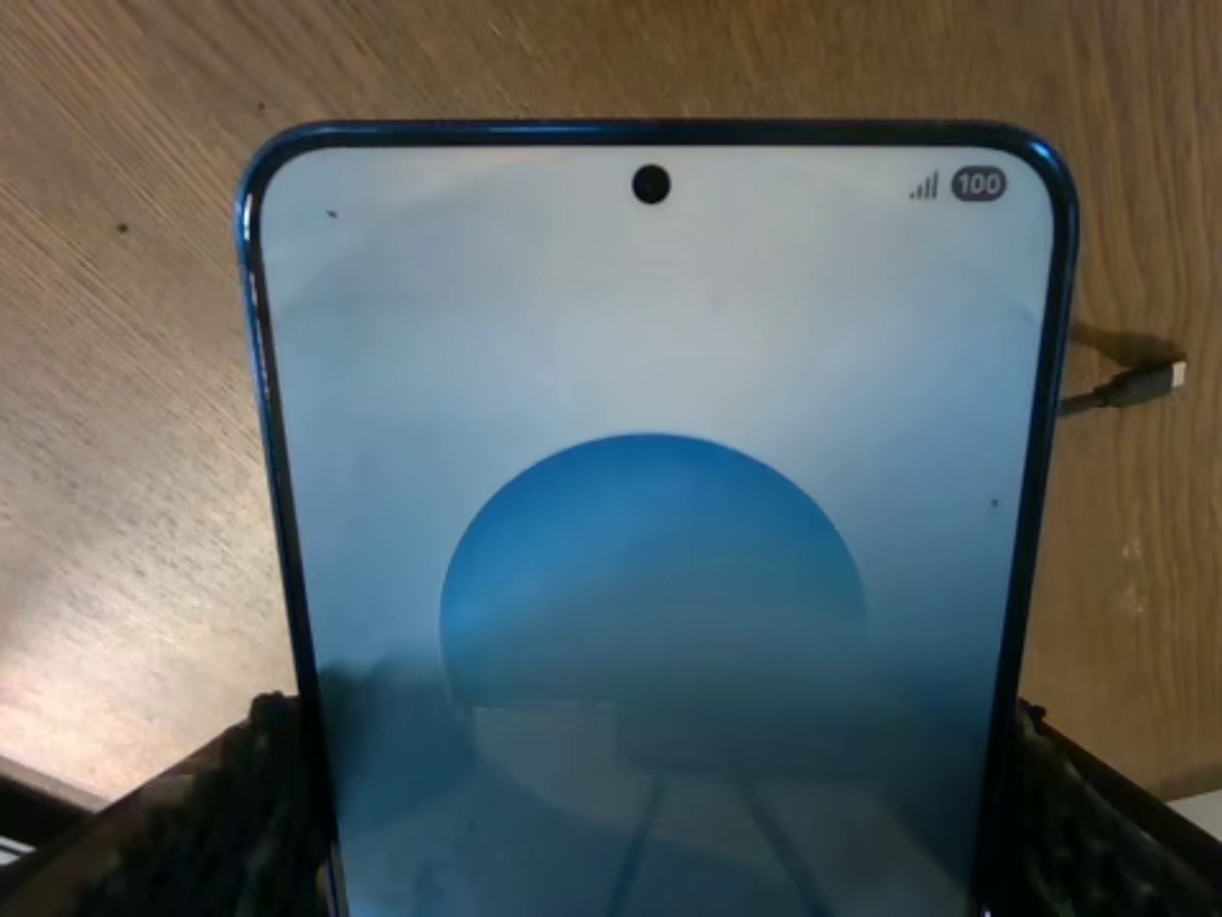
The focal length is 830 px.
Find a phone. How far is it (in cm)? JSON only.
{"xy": [658, 347], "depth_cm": 7.5}
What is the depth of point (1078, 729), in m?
0.407
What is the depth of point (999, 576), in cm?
8.0
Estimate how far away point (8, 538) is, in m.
0.268
